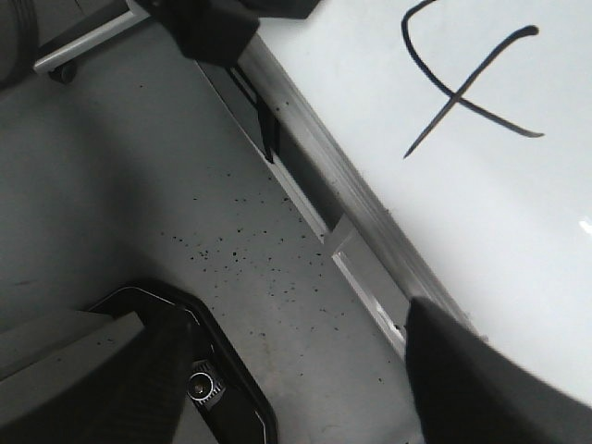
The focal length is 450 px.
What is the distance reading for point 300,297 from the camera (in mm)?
1021

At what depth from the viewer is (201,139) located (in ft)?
3.809

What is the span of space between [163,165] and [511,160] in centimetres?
104.1

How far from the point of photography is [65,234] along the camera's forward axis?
3.557ft

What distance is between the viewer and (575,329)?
20.5cm

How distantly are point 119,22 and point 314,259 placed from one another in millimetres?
793

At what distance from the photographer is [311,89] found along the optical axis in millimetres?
252

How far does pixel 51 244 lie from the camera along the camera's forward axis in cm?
107.4

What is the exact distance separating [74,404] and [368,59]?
20.5cm

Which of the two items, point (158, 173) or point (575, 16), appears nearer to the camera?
point (575, 16)

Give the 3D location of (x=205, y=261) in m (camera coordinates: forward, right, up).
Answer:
(1.068, -0.221, -0.115)

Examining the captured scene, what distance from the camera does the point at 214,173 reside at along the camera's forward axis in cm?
113.4

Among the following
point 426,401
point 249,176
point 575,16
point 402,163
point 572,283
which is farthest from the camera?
point 249,176

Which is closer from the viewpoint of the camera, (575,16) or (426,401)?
(426,401)

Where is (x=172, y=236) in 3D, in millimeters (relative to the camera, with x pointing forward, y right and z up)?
(1087, -305, -57)

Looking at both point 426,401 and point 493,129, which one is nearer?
point 426,401

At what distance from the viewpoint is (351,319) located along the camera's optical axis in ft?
3.287

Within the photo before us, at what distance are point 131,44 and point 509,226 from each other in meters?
1.233

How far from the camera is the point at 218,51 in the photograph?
0.149 m

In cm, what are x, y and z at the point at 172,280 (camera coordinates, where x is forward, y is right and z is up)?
(105.5, -29.6, -15.9)

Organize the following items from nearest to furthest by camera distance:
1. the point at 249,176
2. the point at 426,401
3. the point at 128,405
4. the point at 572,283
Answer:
the point at 128,405, the point at 426,401, the point at 572,283, the point at 249,176

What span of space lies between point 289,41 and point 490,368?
0.216 meters

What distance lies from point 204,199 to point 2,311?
50.7 centimetres
